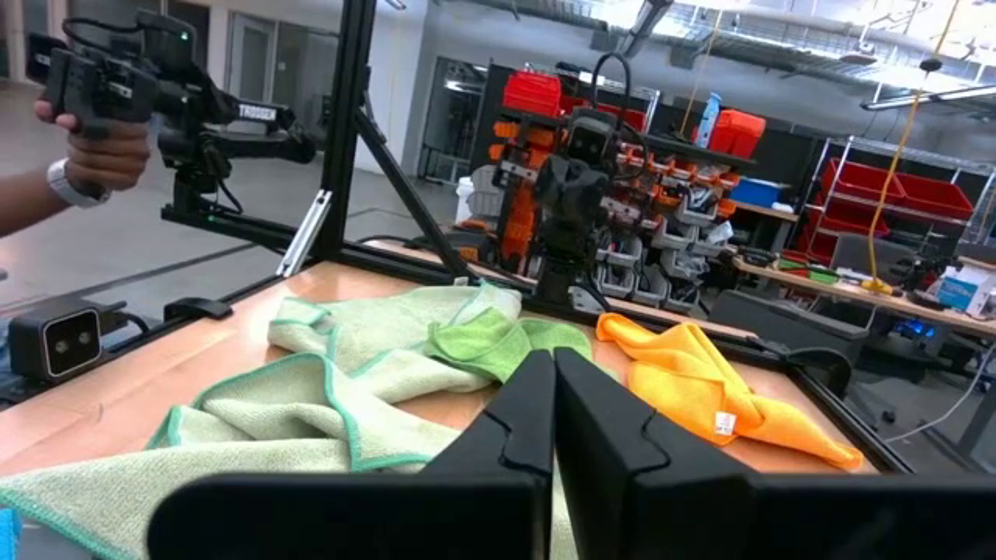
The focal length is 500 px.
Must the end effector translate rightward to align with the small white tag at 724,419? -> Yep
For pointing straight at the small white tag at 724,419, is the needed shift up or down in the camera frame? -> Down
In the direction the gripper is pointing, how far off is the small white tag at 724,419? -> 0.312m
